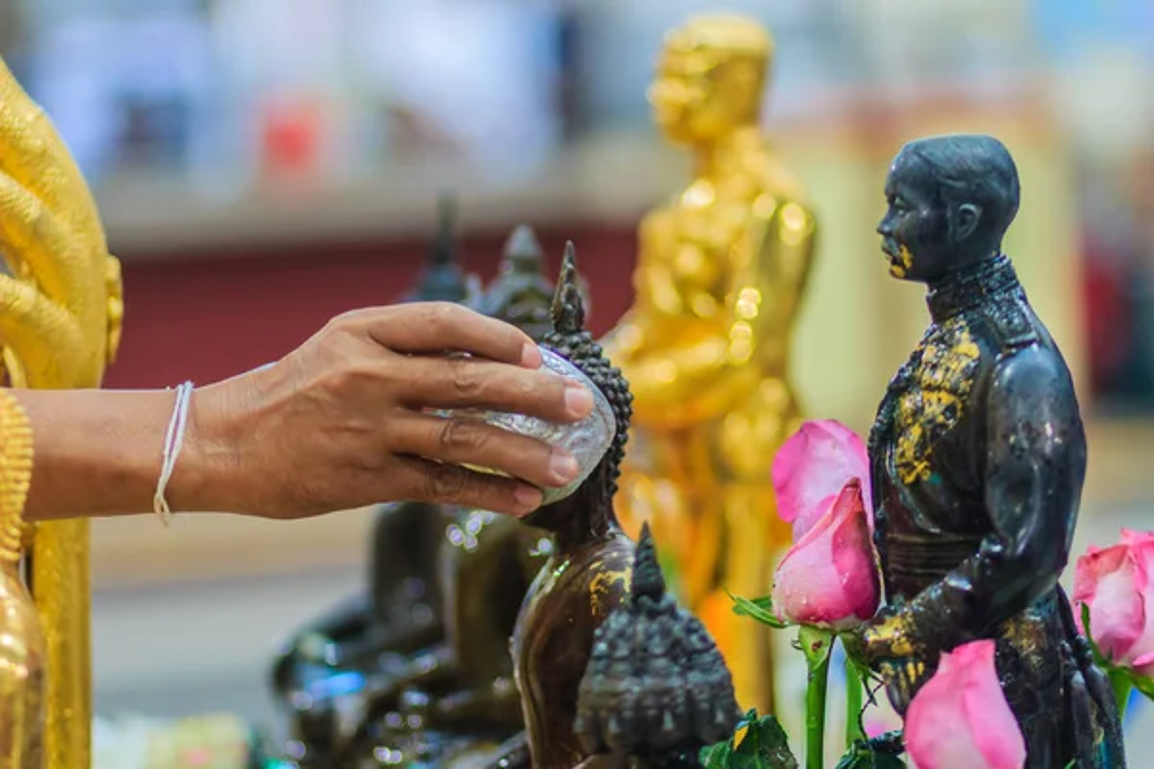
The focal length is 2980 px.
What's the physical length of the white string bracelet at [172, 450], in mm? I'd say 56 millimetres.
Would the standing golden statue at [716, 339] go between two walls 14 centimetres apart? Yes
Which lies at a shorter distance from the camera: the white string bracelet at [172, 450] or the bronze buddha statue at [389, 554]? The white string bracelet.
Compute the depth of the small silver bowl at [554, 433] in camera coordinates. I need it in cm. Approximately 115.4 centimetres.
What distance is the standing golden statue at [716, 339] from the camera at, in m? Estimated at 1.711 metres.
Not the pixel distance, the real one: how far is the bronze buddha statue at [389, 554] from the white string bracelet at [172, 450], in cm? The distance is about 54.2 centimetres.
